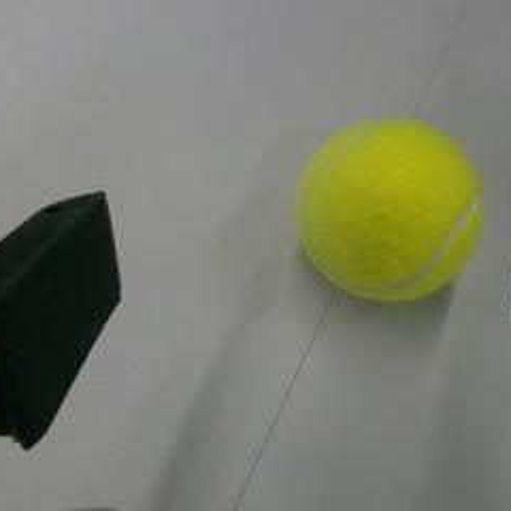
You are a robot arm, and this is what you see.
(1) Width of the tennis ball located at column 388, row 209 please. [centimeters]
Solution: about 6.1 cm
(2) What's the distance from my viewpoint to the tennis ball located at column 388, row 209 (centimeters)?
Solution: about 14.3 cm
